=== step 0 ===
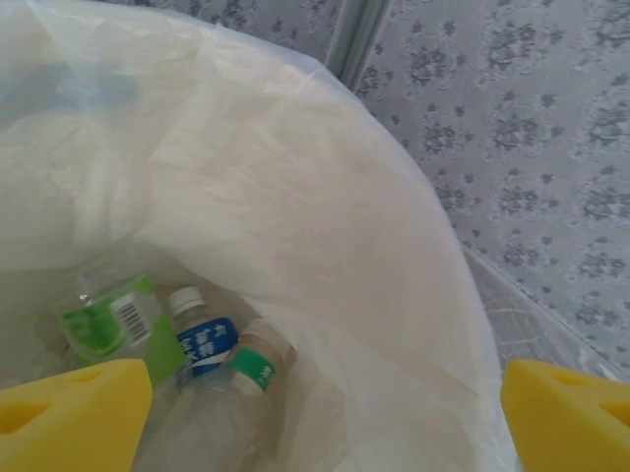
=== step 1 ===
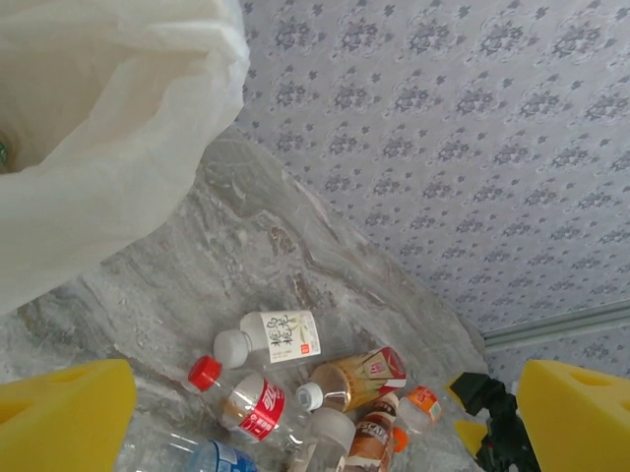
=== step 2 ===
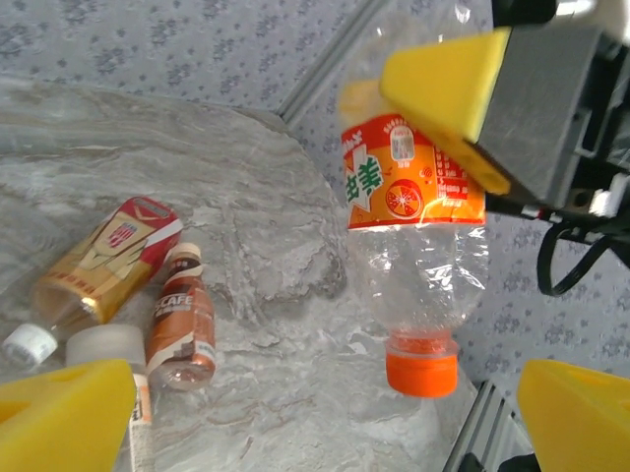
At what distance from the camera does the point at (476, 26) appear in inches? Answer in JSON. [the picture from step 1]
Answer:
{"answer_in": 18.2}
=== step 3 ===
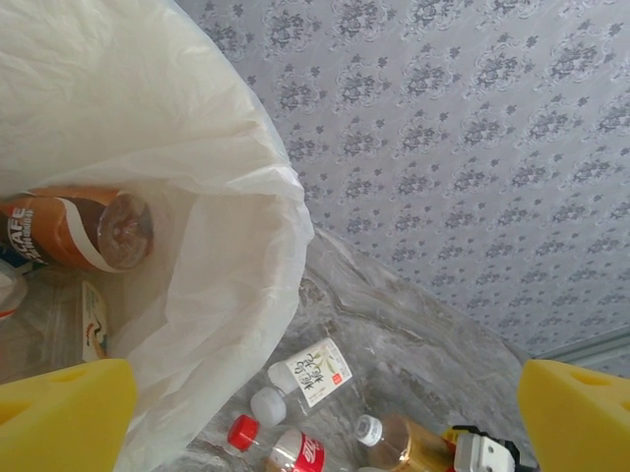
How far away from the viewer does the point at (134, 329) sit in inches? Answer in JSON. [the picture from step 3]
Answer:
{"answer_in": 11.0}
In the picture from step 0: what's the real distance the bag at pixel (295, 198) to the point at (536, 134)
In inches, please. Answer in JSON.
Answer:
{"answer_in": 11.7}
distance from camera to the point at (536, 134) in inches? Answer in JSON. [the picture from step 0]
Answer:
{"answer_in": 15.1}
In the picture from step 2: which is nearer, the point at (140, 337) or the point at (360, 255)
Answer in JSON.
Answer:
{"answer": "point at (360, 255)"}
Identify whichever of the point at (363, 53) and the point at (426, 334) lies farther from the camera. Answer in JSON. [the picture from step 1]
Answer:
{"answer": "point at (426, 334)"}
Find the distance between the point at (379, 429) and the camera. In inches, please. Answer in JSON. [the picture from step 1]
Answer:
{"answer_in": 20.0}
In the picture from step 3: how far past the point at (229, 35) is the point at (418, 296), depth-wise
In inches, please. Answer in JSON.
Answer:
{"answer_in": 11.4}
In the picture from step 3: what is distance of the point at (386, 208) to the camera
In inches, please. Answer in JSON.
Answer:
{"answer_in": 26.2}
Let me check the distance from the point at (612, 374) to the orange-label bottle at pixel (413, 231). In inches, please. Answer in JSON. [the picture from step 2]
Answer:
{"answer_in": 28.5}
